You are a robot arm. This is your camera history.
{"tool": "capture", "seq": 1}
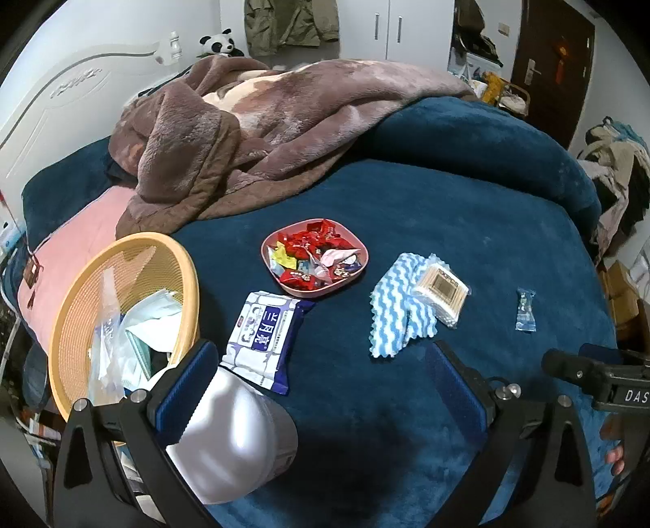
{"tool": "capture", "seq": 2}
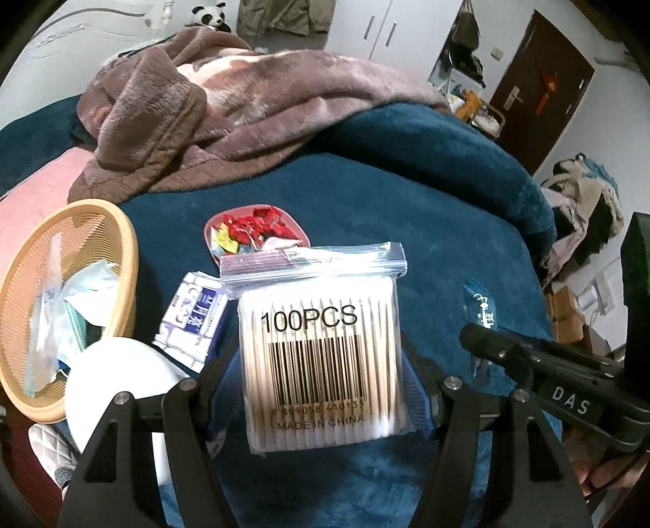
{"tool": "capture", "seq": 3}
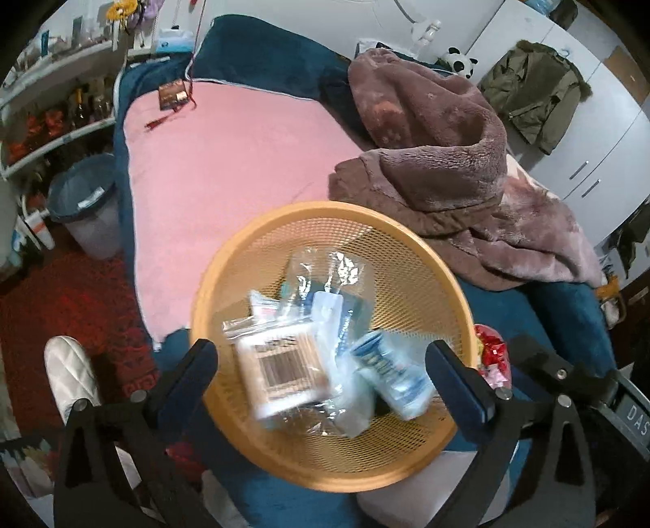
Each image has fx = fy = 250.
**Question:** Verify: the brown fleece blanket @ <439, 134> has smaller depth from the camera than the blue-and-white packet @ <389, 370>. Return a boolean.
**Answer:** False

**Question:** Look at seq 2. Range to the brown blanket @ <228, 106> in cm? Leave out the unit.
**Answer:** 44.4

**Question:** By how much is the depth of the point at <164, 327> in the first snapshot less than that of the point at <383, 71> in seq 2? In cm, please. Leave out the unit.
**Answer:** 34.6

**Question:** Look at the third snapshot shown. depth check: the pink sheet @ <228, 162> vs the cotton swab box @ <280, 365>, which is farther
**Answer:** pink sheet

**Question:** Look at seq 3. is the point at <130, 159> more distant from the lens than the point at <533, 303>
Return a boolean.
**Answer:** False

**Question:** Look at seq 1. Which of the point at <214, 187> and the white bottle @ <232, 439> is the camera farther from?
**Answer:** point at <214, 187>

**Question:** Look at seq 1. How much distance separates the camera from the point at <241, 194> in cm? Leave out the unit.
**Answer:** 46.4

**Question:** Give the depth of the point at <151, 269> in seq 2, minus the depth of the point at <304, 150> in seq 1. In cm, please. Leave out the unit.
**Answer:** -18.0

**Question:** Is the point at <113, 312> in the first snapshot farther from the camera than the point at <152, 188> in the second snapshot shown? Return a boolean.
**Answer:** False

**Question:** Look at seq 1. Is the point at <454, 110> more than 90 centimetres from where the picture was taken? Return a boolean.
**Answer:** False

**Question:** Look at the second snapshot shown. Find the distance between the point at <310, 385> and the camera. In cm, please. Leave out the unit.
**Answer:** 8.8

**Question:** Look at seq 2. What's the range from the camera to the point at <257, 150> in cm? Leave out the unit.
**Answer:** 46.3

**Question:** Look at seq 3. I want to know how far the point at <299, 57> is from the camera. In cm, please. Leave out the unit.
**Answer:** 57.3

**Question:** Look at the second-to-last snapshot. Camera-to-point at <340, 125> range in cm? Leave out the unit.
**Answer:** 53.3

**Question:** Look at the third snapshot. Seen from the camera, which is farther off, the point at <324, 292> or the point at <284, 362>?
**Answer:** point at <324, 292>

